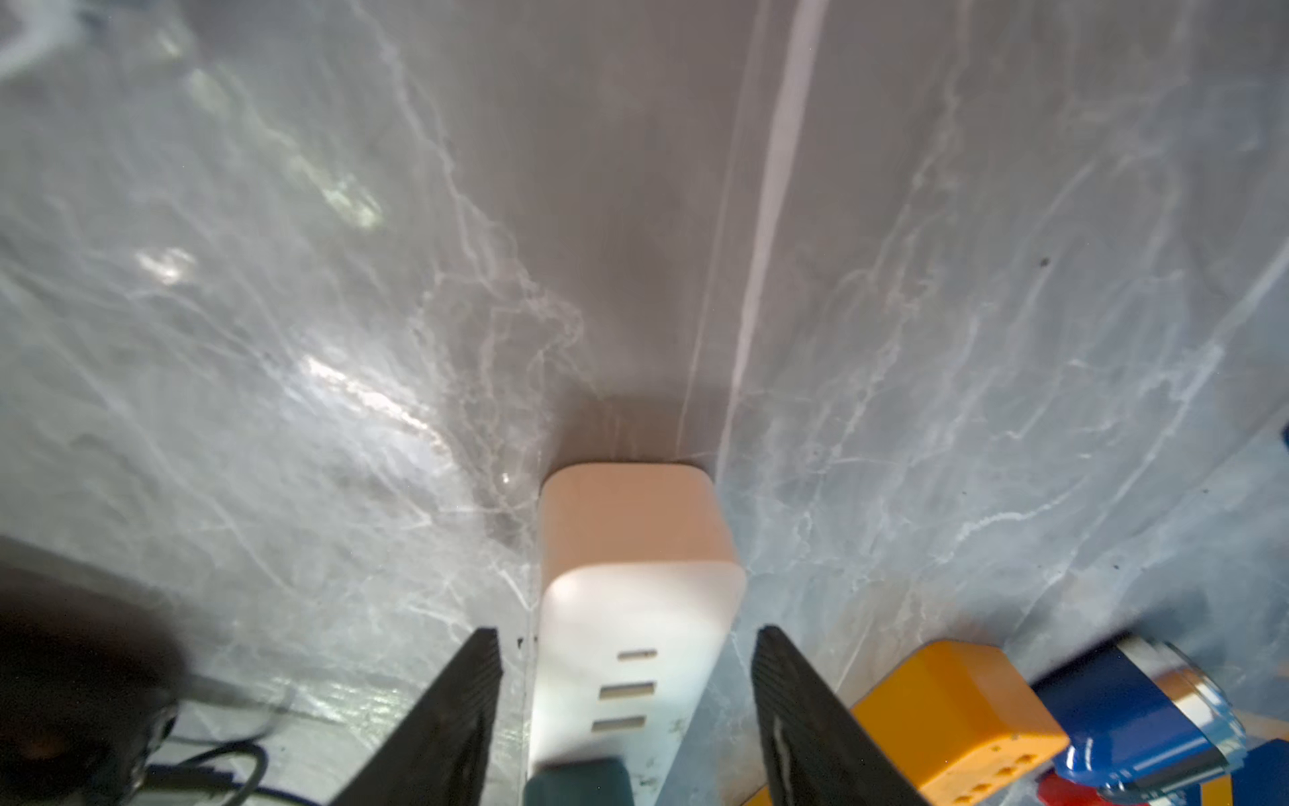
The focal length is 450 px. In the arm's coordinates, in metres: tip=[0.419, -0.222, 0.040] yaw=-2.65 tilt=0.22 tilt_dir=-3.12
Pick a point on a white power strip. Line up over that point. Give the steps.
White power strip: at (627, 608)
Going straight down, the gripper lands at: (630, 651)
Error right in the image ≈ -0.001 m
Error up in the image ≈ 0.019 m
Image right, in the arm's axes = (cos(yaw), sin(yaw)) = (cos(-2.65), sin(-2.65)) = (-0.882, -0.472)
Image up, in the arm's axes = (-sin(yaw), cos(yaw)) = (0.472, -0.882)
Move = error right * image right + error up * image up = -0.001 * (-0.882, -0.472) + 0.019 * (0.472, -0.882) = (0.010, -0.016) m
New position = tip + move = (0.419, -0.222) + (0.010, -0.016) = (0.429, -0.238) m
Distance to move = sqrt(0.010^2 + (-0.016)^2) = 0.019 m
Lined up already (within 0.02 m)? 0.019 < 0.02, so yes
